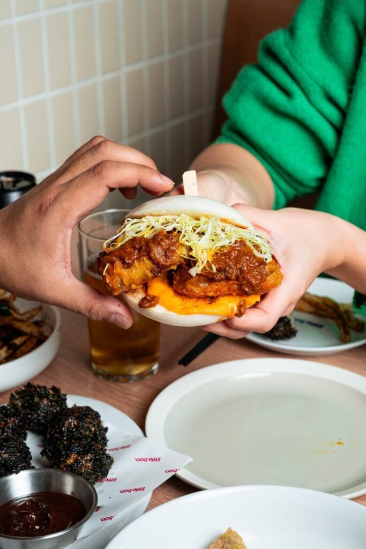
[INFO] depth reading for the filled bao sandwich at x=187, y=261 (centimetres): 72.1
[INFO] the glass of beer at x=109, y=336 / the bao bun at x=192, y=211 distance (centimetres): 16.1
[INFO] the melted cheese slice at x=197, y=303 z-depth (centimetres): 70.3
[INFO] camera-to-glass of beer at x=109, y=336 distance (centimetres): 80.6
[INFO] sensor-to-crispy seaweed ball at x=81, y=459 distance (centimetres): 68.1
[INFO] the napkin under food at x=122, y=474 → the crispy seaweed ball at x=81, y=459 length (centimetres): 3.4
[INFO] closer to camera (the spot at x=358, y=245 vs the napkin under food at x=122, y=474): napkin under food at x=122, y=474
[INFO] the spot at x=160, y=294 depth (from camera) (centimetres): 71.0
